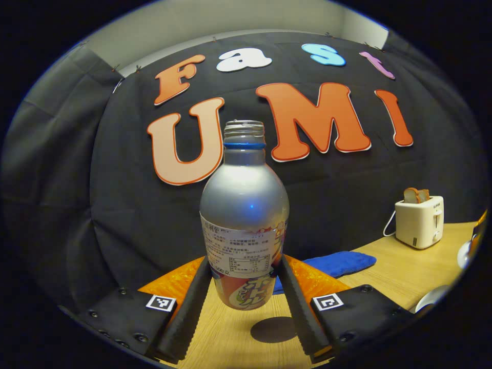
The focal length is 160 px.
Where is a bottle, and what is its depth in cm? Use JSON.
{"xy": [244, 201], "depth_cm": 8.3}
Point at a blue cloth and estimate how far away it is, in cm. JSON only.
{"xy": [342, 263], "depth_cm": 29.2}
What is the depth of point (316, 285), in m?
0.079
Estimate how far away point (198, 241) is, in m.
0.423
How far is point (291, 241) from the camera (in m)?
0.391
